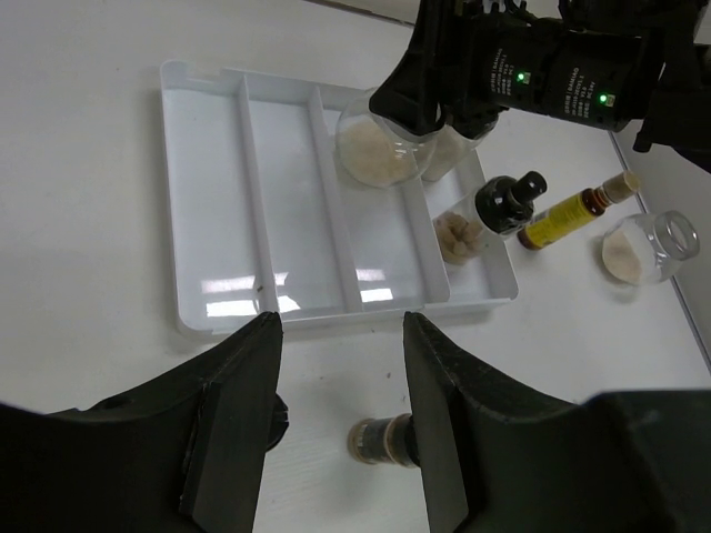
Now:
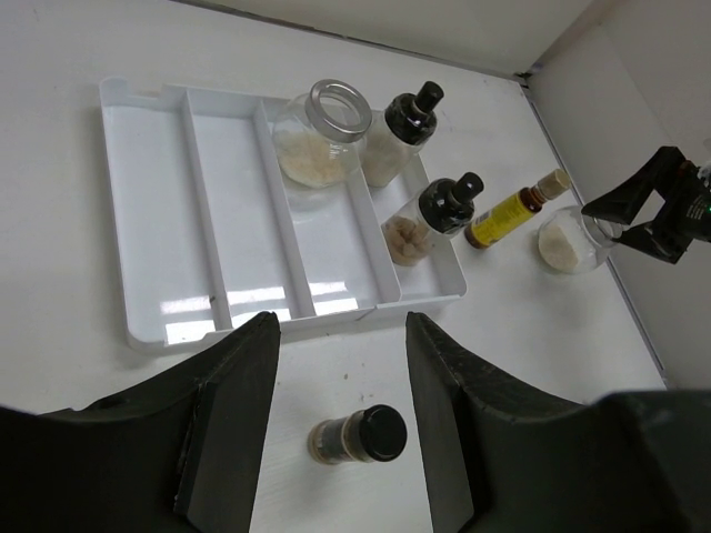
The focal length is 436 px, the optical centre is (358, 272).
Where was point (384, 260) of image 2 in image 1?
[435, 258]
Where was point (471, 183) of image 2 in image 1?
[534, 183]
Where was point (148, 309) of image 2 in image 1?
[198, 296]
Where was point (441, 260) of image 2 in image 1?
[493, 261]
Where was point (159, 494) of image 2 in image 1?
on the gripper
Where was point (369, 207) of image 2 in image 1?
[422, 201]
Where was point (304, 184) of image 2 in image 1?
[357, 175]
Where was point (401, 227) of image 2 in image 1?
[452, 223]
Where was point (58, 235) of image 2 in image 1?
[115, 217]
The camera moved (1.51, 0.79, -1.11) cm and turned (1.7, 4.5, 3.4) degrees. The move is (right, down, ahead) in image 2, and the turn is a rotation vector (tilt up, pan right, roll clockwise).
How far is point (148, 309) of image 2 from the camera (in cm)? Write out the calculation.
Same point in image 1: (198, 296)
Lens distortion: small
Without the rotation = (198, 296) rotated by (-1.7, -4.5, -3.4) degrees = (160, 321)
Shift in x = 160 - 148 = 12 px
Pixels from centre = 160 - 358 = -198 px
Depth = (focal length * move right - pixels from centre * move ahead) / shift = (436 * 1.51 - (-198) * (-1.11)) / 12 = (658.36 - 219.78) / 12 = 438.58 / 12 = 36.5 cm
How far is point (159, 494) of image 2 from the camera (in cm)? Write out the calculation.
Same point in image 1: it moves with the camera, so can't triangulate
Depth by eye: about 6.4 cm
